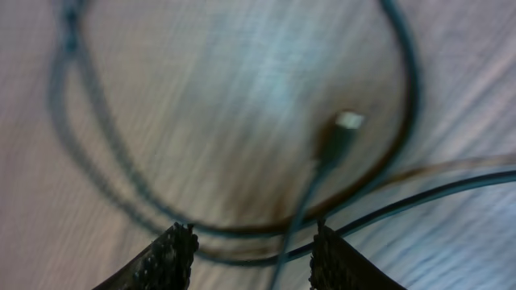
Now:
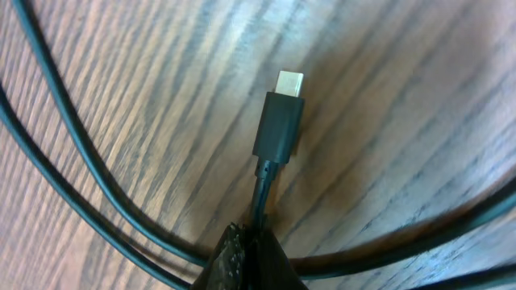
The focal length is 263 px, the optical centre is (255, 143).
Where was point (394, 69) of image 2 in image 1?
[317, 95]
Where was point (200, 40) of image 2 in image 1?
[201, 83]
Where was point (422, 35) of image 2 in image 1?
[330, 76]
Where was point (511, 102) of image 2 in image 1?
[383, 112]
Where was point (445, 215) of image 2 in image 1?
[359, 184]
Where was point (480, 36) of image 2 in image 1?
[360, 75]
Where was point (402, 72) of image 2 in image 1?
[322, 96]
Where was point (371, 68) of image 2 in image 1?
[304, 95]
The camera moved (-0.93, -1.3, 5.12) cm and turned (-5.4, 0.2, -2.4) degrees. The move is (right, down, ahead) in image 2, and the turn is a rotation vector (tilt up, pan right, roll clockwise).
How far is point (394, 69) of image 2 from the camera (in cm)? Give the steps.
Same point in image 1: (317, 95)
Lens distortion: small
With the camera's turn undone = (317, 95) rotated by (5.4, -0.2, 2.4) degrees = (320, 72)
Parallax in x = 320 - 394 = -74 px
Pixels from centre = 320 - 255 = 65 px
Depth = (focal length × move right - pixels from centre × move ahead) / parallax = (263 × (-0.93) - 65 × 5.12) / (-74) = (-244.59 - 332.8) / (-74) = -577.39 / (-74) = 7.8 cm
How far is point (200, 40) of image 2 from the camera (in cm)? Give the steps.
Same point in image 1: (201, 83)
Lens distortion: small
With the camera's turn undone = (201, 83) rotated by (5.4, -0.2, 2.4) degrees = (202, 54)
Parallax in y = 54 - 40 = 14 px
Pixels from centre = 54 - 143 = -89 px
Depth = (focal length × move down - pixels from centre × move ahead) / parallax = (263 × (-1.3) - (-89) × 5.12) / 14 = (-341.9 - (-455.68)) / 14 = 113.78 / 14 = 8.1 cm
